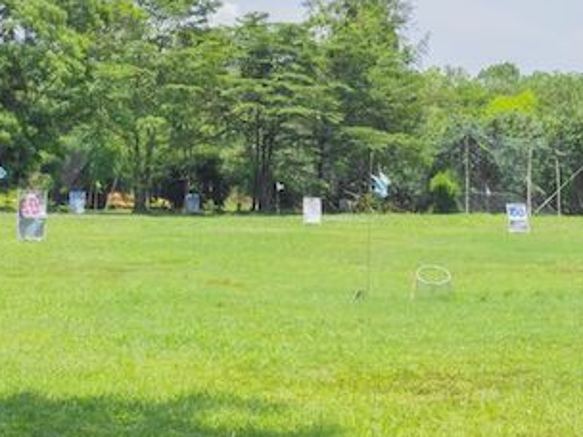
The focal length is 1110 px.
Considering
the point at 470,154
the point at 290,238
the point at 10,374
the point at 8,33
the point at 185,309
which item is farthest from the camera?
the point at 470,154

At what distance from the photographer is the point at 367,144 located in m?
62.2

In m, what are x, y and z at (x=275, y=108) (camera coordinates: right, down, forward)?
(-0.90, -6.05, 60.45)

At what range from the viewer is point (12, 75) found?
56332 millimetres

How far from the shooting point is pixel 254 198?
214 feet

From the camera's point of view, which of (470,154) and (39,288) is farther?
(470,154)

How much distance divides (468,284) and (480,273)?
2736 mm

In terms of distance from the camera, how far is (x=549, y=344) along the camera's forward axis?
13.0 metres

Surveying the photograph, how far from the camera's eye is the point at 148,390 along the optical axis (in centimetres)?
956

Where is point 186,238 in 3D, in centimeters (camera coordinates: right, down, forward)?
(-305, 58, 3240)

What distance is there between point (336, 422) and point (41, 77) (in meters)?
50.0

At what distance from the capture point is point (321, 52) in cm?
6286

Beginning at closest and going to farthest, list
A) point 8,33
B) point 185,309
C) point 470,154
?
point 185,309, point 8,33, point 470,154

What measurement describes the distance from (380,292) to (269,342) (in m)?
6.22

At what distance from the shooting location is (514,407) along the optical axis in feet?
30.3

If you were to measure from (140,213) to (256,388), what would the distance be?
49988 millimetres

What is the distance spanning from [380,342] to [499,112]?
213 feet

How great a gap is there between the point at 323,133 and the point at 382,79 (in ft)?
15.5

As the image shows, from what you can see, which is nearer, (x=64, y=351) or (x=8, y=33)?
(x=64, y=351)

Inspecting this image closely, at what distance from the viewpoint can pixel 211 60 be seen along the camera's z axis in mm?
60541

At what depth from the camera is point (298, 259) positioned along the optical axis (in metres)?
25.4

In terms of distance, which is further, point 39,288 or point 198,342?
point 39,288

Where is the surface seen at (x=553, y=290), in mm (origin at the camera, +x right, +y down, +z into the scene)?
(4540, 1242, 19282)
